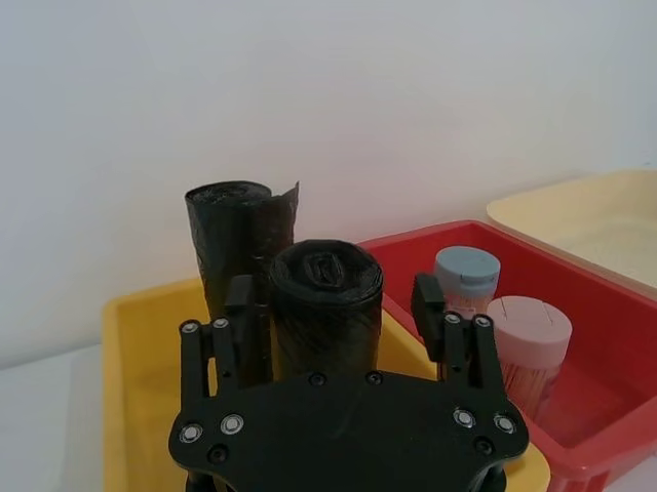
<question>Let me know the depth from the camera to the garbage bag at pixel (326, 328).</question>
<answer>5.4 in</answer>
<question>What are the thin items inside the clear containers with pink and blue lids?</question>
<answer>They appear to be toothpicks.</answer>
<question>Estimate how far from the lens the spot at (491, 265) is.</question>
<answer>12.4 in</answer>
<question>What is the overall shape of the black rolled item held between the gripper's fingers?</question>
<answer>It is cylindrical.</answer>
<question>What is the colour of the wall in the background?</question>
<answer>The wall in the background is white.</answer>
